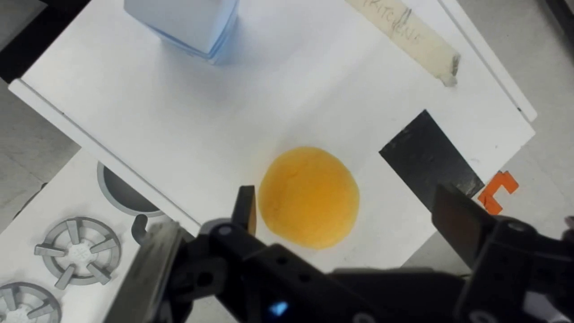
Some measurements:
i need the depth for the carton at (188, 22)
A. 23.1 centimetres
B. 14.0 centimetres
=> B
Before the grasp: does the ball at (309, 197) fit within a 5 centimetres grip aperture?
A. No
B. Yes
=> A
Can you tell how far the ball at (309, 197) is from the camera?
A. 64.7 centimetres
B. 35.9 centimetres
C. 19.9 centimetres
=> C
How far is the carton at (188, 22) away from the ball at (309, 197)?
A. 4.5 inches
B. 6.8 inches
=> A
